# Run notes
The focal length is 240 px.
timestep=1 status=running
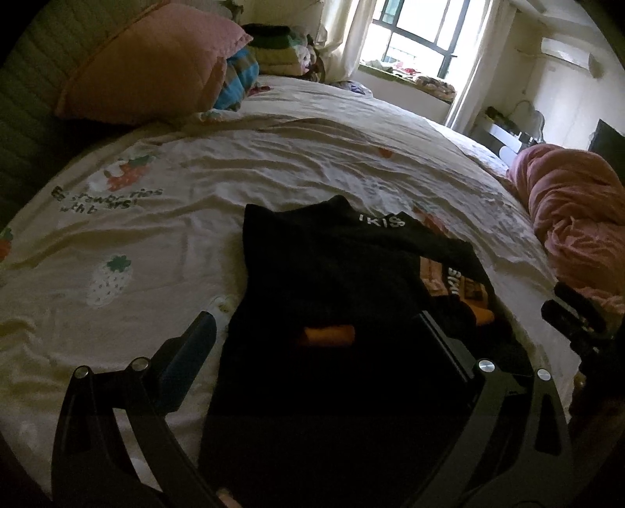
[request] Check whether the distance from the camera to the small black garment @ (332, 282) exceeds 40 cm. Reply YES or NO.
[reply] NO.
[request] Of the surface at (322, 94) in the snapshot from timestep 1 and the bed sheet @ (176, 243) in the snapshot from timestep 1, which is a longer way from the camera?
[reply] It's the surface at (322, 94) in the snapshot from timestep 1.
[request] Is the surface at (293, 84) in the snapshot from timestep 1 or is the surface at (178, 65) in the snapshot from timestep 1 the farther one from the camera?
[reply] Looks like the surface at (293, 84) in the snapshot from timestep 1.
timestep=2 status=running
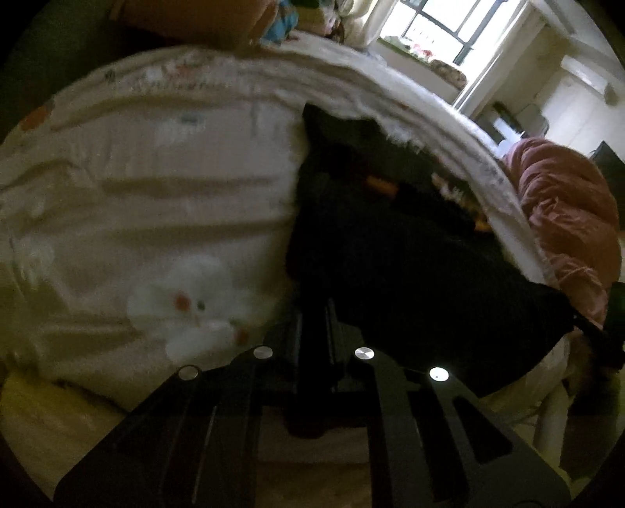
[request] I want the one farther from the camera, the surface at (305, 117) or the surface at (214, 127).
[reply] The surface at (305, 117) is the farther one.
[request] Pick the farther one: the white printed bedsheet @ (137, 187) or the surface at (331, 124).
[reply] Probably the surface at (331, 124).
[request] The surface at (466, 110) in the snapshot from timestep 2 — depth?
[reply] Roughly 216.4 cm.
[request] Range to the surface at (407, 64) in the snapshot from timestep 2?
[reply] About 205.0 cm.
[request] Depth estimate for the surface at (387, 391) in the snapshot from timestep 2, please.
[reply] 6.1 cm.
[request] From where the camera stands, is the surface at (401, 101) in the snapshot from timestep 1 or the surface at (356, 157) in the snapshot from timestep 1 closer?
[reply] I'd say the surface at (356, 157) in the snapshot from timestep 1.
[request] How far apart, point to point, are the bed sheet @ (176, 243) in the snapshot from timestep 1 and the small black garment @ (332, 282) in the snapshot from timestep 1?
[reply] It's about 19.4 cm.
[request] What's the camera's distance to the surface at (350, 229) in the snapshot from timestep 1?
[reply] I'd say 33.8 cm.
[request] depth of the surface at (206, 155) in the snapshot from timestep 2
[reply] Close to 22.3 cm.
